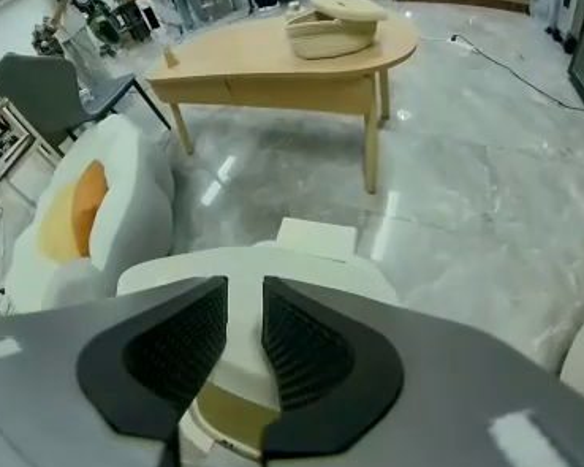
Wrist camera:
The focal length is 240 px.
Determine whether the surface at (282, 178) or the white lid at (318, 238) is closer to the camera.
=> the white lid at (318, 238)
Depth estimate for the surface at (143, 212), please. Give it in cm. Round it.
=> approximately 51 centimetres
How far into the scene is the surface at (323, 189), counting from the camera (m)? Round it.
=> approximately 0.85 metres
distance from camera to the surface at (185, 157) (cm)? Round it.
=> approximately 106 centimetres
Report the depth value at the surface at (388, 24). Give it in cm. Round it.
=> approximately 49 centimetres
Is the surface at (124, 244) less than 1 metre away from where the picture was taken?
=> yes
